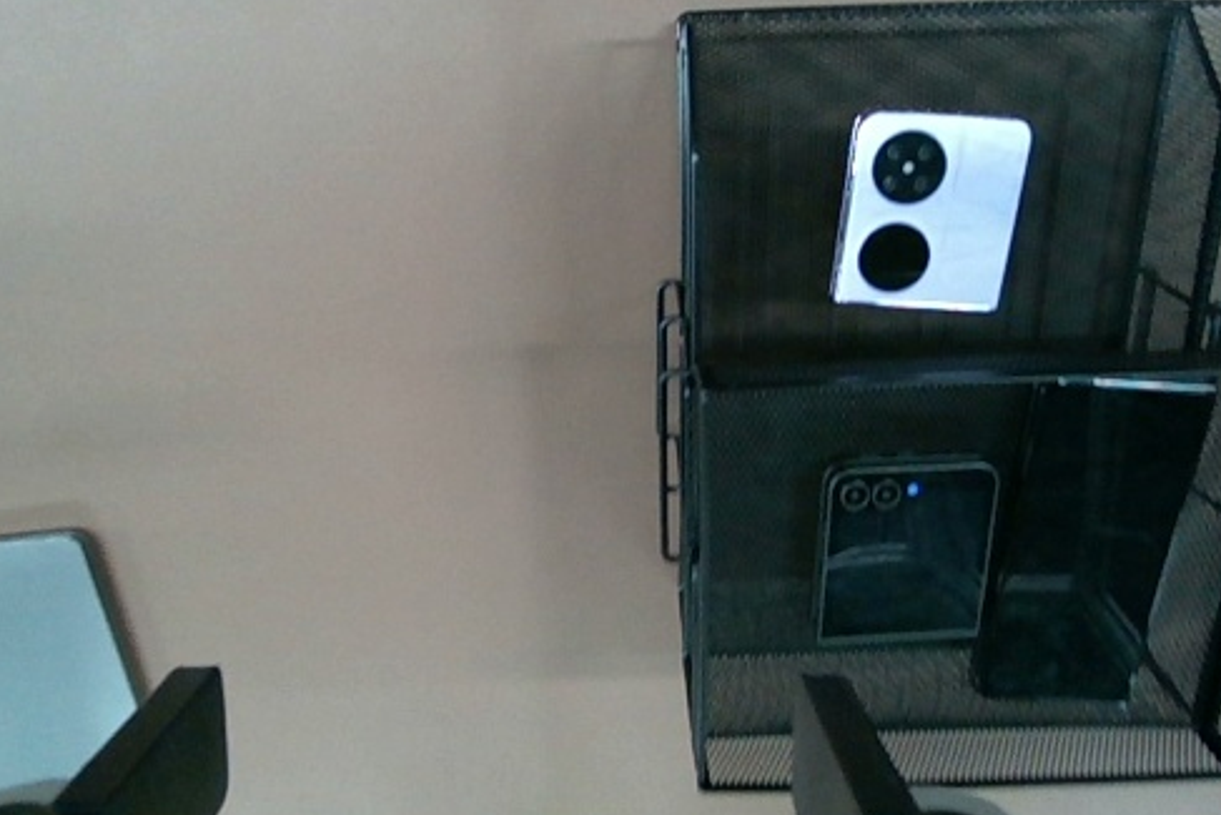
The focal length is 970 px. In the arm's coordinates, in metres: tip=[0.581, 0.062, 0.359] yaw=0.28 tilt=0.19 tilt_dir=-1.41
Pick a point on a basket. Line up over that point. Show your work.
Basket: pixel (753, 254)
Going straight down, the gripper lands at: (569, 253)
Gap right in the image ≈ 0.096 m
Gap up in the image ≈ 0.000 m
Image right, in the arm's axes = (cos(yaw), sin(yaw)) = (cos(0.28), sin(0.28)) = (0.961, 0.276)
Image up, in the arm's axes = (-sin(yaw), cos(yaw)) = (-0.276, 0.961)
Move = gap right * image right + gap up * image up = 0.096 * (0.961, 0.276) + 0.000 * (-0.276, 0.961) = (0.092, 0.026) m
New position = tip + move = (0.581, 0.062) + (0.092, 0.026) = (0.673, 0.088) m
Length of the move = sqrt(0.092^2 + 0.026^2) = 0.096 m
Lined up already (within 0.02 m)? 0.096 >= 0.02, so no
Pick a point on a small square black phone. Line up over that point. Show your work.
Small square black phone: pixel (911, 552)
Going straight down, the gripper lands at: (569, 253)
Gap right in the image ≈ 0.146 m
Gap up in the image ≈ -0.100 m
Image right, in the arm's axes = (cos(yaw), sin(yaw)) = (cos(0.28), sin(0.28)) = (0.961, 0.276)
Image up, in the arm's axes = (-sin(yaw), cos(yaw)) = (-0.276, 0.961)
Move = gap right * image right + gap up * image up = 0.146 * (0.961, 0.276) + (-0.100) * (-0.276, 0.961) = (0.168, -0.056) m
New position = tip + move = (0.581, 0.062) + (0.168, -0.056) = (0.749, 0.006) m
Length of the move = sqrt(0.168^2 + (-0.056)^2) = 0.177 m
Lined up already (within 0.02 m)? 0.177 >= 0.02, so no
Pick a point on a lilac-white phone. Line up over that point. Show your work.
Lilac-white phone: pixel (931, 211)
Going straight down, the gripper lands at: (569, 253)
Gap right in the image ≈ 0.158 m
Gap up in the image ≈ 0.036 m
Image right, in the arm's axes = (cos(yaw), sin(yaw)) = (cos(0.28), sin(0.28)) = (0.961, 0.276)
Image up, in the arm's axes = (-sin(yaw), cos(yaw)) = (-0.276, 0.961)
Move = gap right * image right + gap up * image up = 0.158 * (0.961, 0.276) + 0.036 * (-0.276, 0.961) = (0.142, 0.078) m
New position = tip + move = (0.581, 0.062) + (0.142, 0.078) = (0.723, 0.140) m
Length of the move = sqrt(0.142^2 + 0.078^2) = 0.162 m
Lined up already (within 0.02 m)? 0.162 >= 0.02, so no
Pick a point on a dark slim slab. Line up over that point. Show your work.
Dark slim slab: pixel (1056, 635)
Going straight down, the gripper lands at: (569, 253)
Gap right in the image ≈ 0.216 m
Gap up in the image ≈ -0.144 m
Image right, in the arm's axes = (cos(yaw), sin(yaw)) = (cos(0.28), sin(0.28)) = (0.961, 0.276)
Image up, in the arm's axes = (-sin(yaw), cos(yaw)) = (-0.276, 0.961)
Move = gap right * image right + gap up * image up = 0.216 * (0.961, 0.276) + (-0.144) * (-0.276, 0.961) = (0.247, -0.079) m
New position = tip + move = (0.581, 0.062) + (0.247, -0.079) = (0.828, -0.017) m
Length of the move = sqrt(0.247^2 + (-0.079)^2) = 0.259 m
Lined up already (within 0.02 m)? 0.259 >= 0.02, so no
